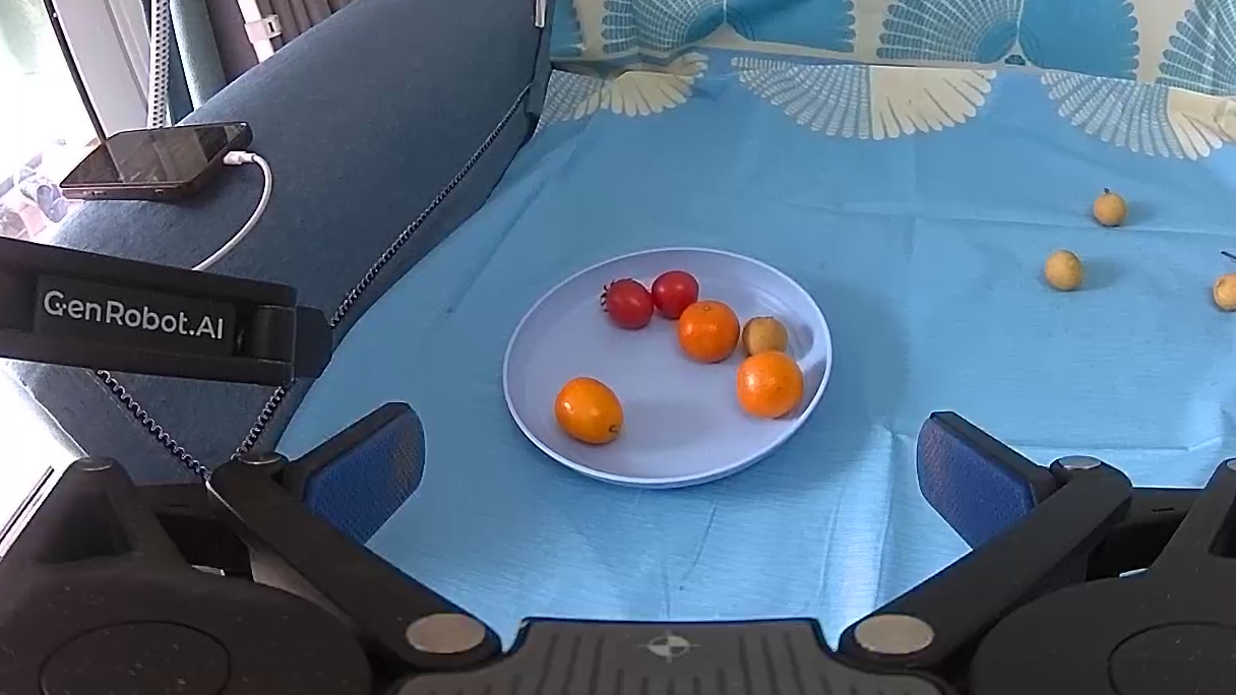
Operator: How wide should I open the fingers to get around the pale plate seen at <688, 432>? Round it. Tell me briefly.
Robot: Looks like 8 inches.
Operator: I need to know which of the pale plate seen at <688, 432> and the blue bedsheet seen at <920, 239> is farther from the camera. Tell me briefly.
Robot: It's the blue bedsheet.
